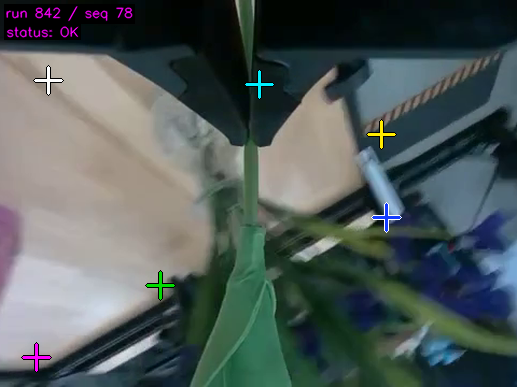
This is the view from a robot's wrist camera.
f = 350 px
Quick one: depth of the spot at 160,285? From the lens, the spot at 160,285 is about 649 millimetres away.
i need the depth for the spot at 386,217 The spot at 386,217 has a depth from the camera of 576 millimetres.
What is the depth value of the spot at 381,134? The spot at 381,134 is at a depth of 527 millimetres.
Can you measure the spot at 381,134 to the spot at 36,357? From the spot at 381,134 to the spot at 36,357 it is 763 millimetres.
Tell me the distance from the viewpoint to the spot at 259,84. The range from the camera to the spot at 259,84 is 67 millimetres.
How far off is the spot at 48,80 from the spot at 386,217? A straight line from the spot at 386,217 to the spot at 48,80 would be 499 millimetres long.
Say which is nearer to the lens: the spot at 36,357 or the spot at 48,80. Weighing the spot at 36,357 against the spot at 48,80 for camera distance, the nearer is the spot at 48,80.
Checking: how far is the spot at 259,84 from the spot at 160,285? From the spot at 259,84 to the spot at 160,285 it is 638 millimetres.
